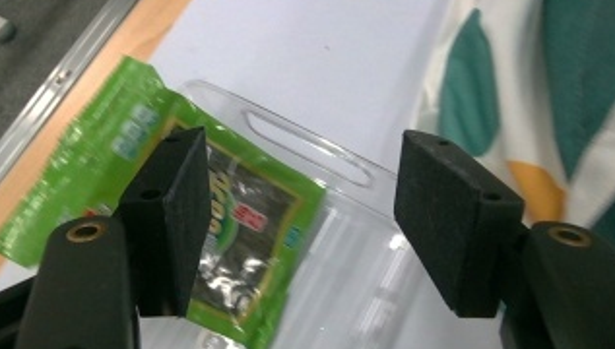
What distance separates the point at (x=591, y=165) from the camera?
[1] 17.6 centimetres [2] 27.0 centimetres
1

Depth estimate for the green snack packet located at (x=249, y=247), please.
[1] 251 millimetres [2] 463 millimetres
1

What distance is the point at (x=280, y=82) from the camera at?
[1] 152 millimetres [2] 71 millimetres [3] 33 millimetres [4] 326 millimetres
4

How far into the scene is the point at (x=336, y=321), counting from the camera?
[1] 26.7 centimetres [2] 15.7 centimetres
1

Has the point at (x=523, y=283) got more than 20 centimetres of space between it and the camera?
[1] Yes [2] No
2

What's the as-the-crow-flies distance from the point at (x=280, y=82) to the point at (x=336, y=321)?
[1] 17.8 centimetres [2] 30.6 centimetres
1

